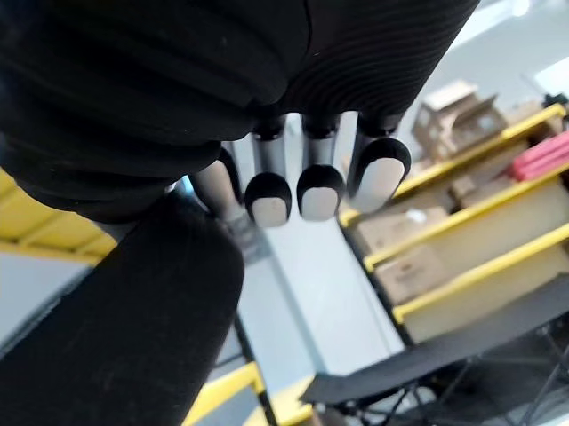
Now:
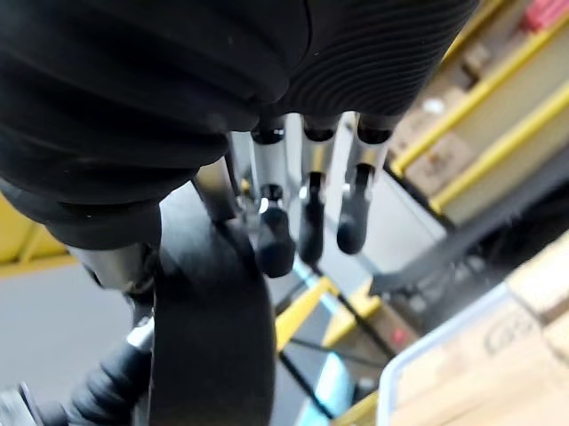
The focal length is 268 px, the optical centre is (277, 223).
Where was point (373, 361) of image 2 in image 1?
out of view
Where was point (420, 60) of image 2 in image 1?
on the gripper
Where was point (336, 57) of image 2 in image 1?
on the gripper
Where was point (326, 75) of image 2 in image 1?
on the gripper
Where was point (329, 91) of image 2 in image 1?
on the gripper
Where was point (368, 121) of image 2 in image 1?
on the gripper
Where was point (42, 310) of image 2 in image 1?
out of view
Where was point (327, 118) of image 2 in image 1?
on the gripper
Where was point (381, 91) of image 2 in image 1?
on the gripper
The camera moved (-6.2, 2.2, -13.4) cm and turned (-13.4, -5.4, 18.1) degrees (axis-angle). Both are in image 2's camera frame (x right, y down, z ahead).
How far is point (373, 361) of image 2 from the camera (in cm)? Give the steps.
Match in image 1: out of view, so can't triangulate
Estimated depth ≈ 142.8 cm
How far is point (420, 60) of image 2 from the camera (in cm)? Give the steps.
Match in image 1: it moves with the camera, so can't triangulate
Estimated depth ≈ 7.1 cm
